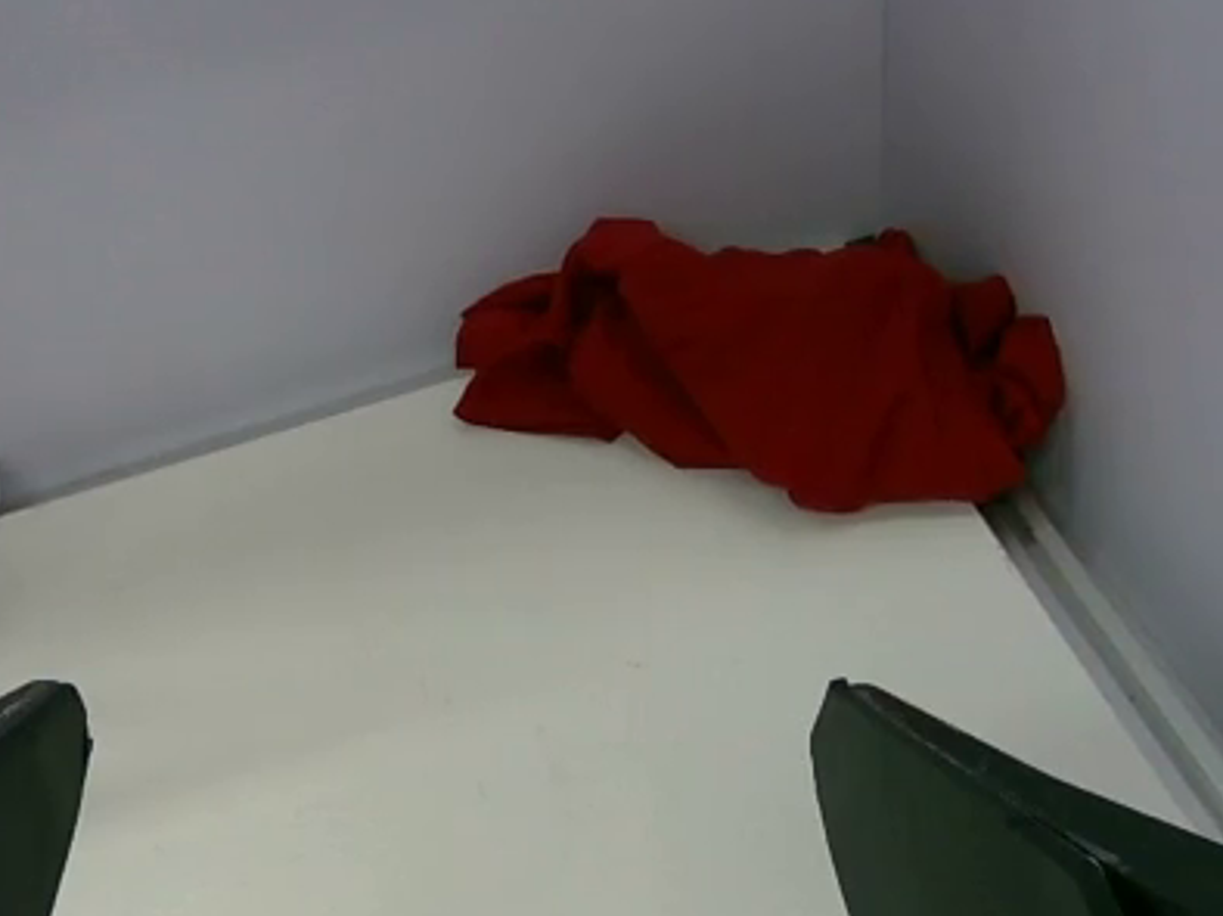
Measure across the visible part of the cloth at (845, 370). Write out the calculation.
Real size: about 32.8 cm
Endpoints: (457, 356), (1062, 378)
Apparent size = sqrt((1062 - 457)^2 + (378 - 356)^2) = 605 px
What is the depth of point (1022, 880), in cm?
9.5
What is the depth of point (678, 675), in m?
0.557
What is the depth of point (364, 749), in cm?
57.1
